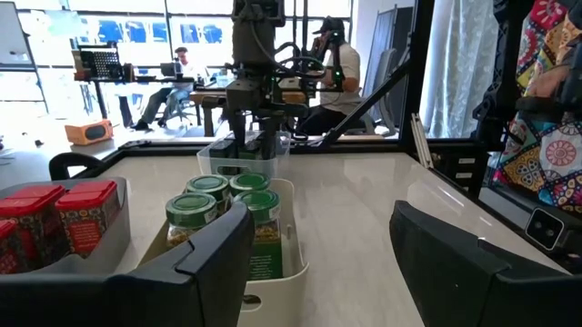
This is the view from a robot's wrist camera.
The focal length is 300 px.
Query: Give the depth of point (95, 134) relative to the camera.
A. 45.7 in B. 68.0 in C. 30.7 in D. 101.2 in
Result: D. 101.2 in
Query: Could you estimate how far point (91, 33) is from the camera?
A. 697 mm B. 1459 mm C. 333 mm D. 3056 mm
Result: D. 3056 mm
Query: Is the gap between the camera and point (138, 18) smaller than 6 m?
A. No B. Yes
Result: B. Yes
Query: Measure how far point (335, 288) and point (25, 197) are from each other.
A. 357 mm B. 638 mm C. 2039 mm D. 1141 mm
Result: A. 357 mm
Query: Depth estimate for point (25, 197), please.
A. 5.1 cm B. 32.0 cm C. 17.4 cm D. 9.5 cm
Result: B. 32.0 cm
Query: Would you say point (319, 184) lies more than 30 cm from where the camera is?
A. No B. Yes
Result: B. Yes
